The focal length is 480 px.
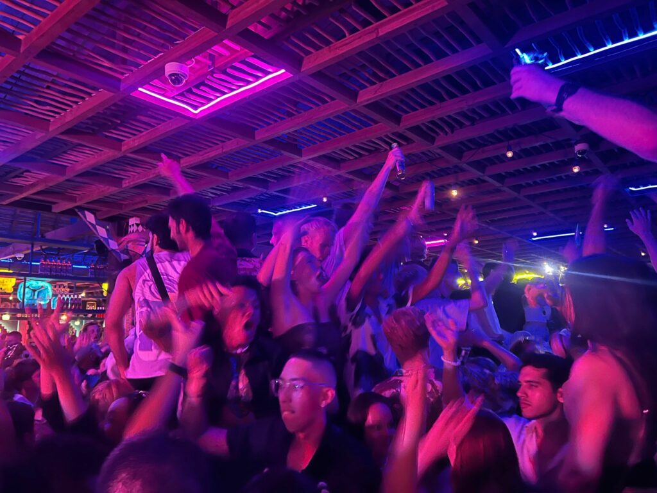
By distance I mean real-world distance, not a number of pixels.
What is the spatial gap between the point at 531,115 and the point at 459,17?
1822mm

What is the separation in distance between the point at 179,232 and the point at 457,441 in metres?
1.53

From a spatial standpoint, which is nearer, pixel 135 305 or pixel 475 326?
pixel 135 305

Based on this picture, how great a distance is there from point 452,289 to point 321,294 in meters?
1.76

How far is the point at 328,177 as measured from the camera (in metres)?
7.11

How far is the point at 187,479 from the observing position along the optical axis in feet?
3.75

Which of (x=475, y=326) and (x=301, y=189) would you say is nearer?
(x=475, y=326)

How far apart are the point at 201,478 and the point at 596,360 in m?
1.10

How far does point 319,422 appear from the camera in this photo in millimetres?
1687

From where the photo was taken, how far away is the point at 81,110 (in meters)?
4.66

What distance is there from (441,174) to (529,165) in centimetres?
123

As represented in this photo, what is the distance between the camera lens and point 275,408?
2064 mm

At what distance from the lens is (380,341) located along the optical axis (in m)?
2.59

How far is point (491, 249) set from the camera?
1284cm

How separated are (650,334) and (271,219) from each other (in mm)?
8525

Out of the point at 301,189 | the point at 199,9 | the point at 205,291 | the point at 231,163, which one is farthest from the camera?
the point at 301,189

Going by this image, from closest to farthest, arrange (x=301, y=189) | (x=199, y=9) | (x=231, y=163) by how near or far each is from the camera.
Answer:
(x=199, y=9)
(x=231, y=163)
(x=301, y=189)

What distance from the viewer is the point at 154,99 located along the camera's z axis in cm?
454

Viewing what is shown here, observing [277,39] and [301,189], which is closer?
[277,39]

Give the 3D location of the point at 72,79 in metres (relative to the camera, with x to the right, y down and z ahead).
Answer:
(-2.28, -1.48, 4.30)

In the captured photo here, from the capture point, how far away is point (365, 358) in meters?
2.51

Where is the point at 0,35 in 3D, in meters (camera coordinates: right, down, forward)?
(-2.39, -1.54, 3.53)

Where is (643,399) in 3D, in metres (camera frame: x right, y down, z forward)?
(0.86, 0.42, 1.31)
